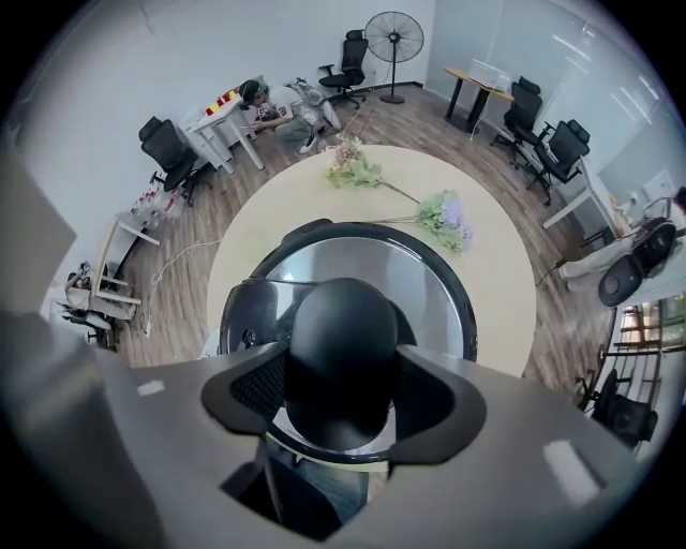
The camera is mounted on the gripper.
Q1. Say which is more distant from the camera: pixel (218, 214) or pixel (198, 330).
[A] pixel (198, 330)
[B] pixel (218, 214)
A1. B

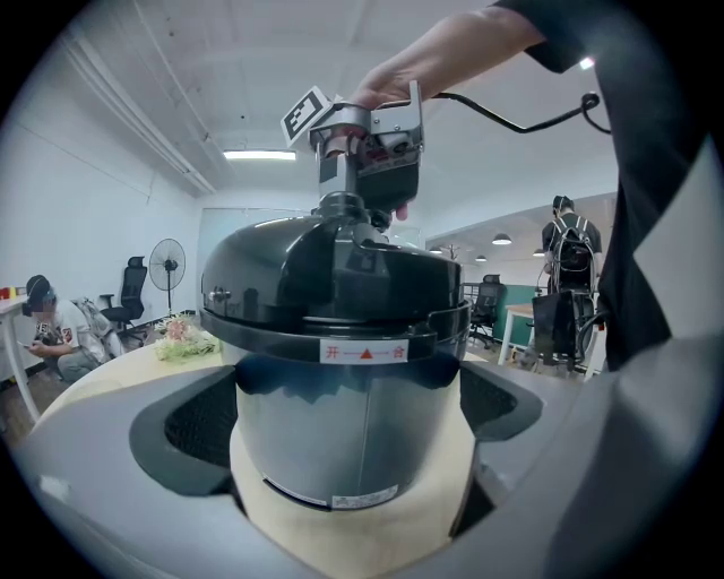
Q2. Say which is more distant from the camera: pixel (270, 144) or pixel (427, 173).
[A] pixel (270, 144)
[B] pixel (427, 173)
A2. B

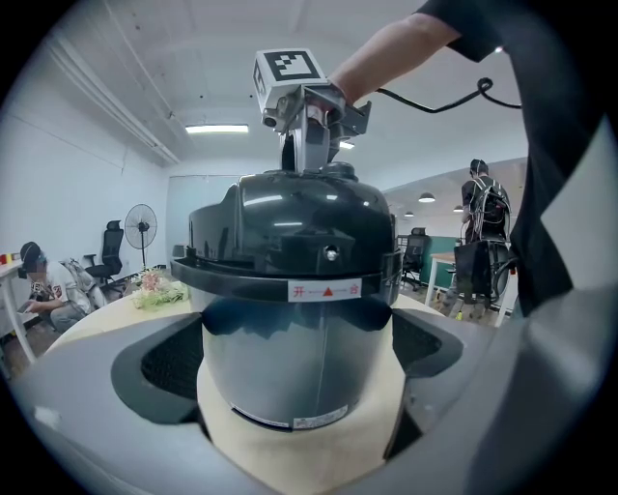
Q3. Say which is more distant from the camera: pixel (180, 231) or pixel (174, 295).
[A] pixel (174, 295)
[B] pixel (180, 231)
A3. B

